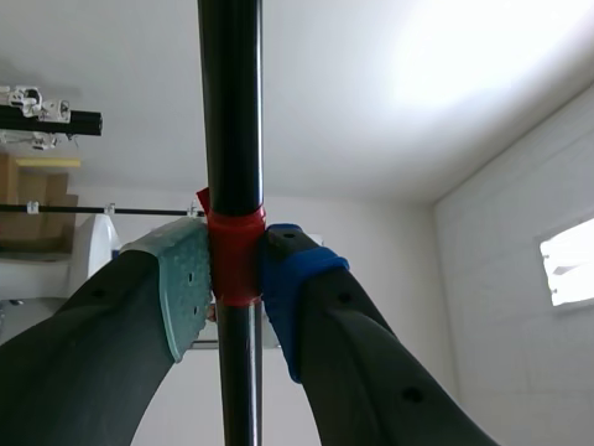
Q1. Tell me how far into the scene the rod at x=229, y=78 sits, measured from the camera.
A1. 0.10 m.

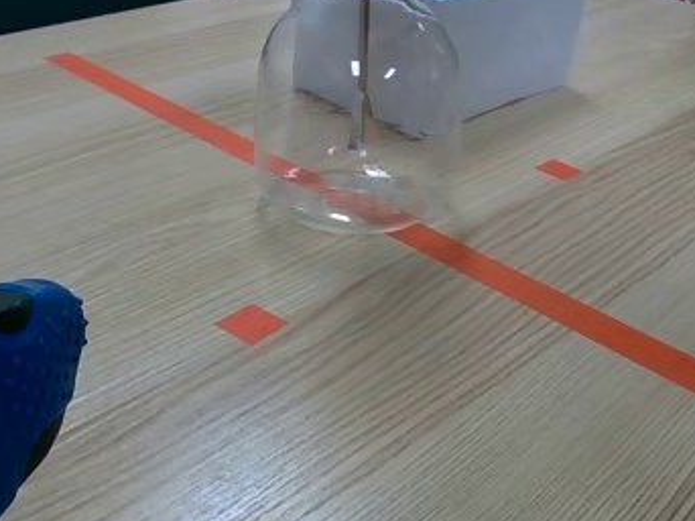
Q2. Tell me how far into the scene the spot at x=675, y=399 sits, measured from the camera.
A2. 0.28 m.

